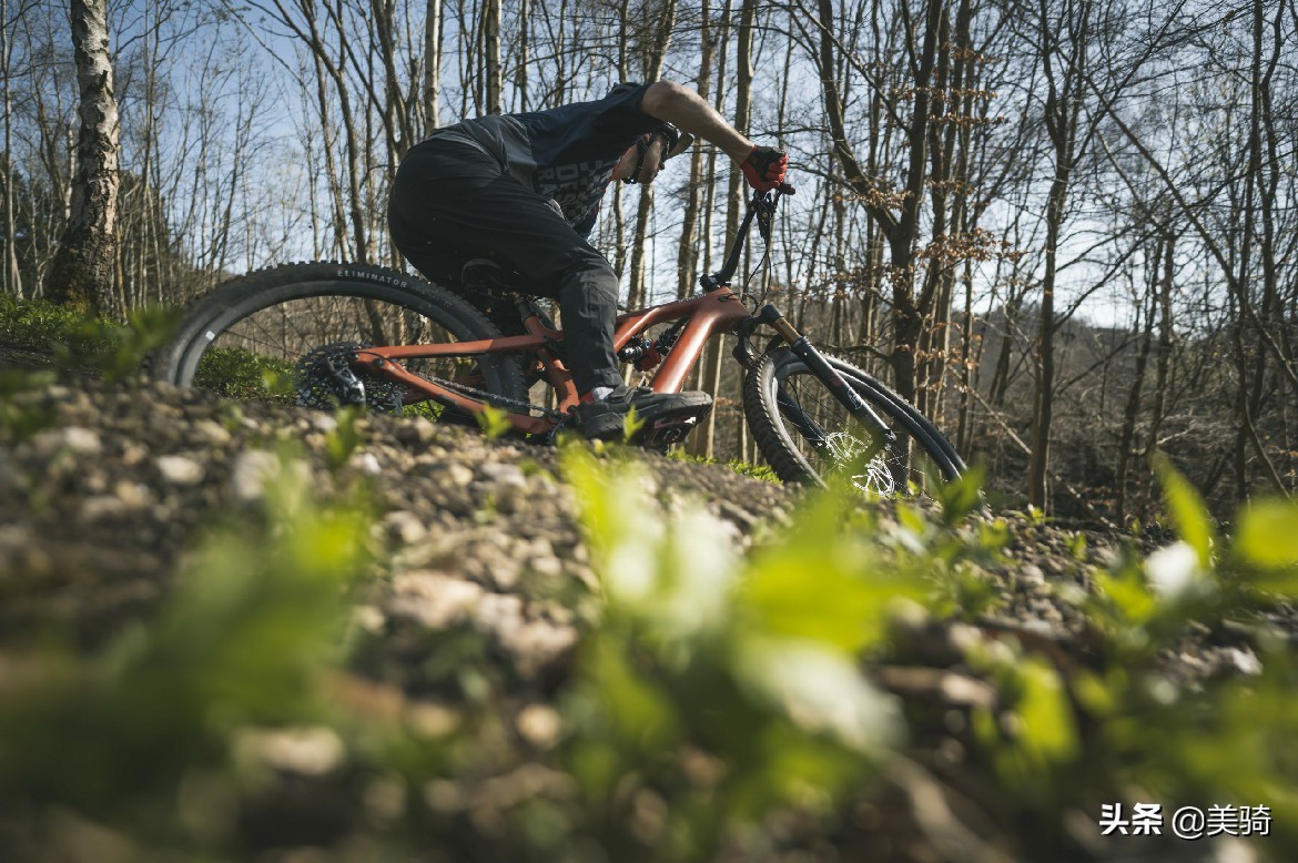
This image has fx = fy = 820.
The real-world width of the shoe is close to 0.3 ft.
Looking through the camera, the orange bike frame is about 6.1 ft away.
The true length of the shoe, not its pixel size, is 1.0 ft.
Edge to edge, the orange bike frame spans 0.6 ft.
